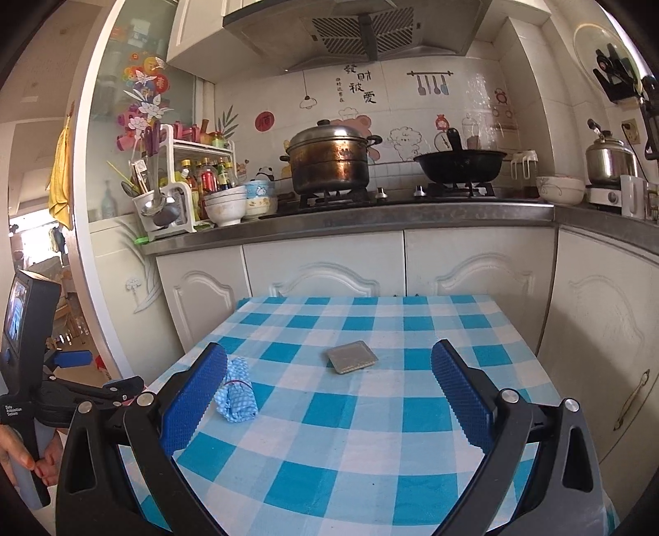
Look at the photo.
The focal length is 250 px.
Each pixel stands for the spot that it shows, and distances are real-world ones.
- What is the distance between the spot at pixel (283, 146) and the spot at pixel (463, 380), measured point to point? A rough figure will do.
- 1188 mm
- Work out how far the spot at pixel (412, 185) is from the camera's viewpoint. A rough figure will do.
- 983 mm
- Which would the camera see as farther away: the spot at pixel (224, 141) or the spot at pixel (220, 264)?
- the spot at pixel (224, 141)
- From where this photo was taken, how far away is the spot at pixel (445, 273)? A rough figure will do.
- 547 mm
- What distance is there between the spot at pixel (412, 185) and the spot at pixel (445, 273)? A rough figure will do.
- 573 mm
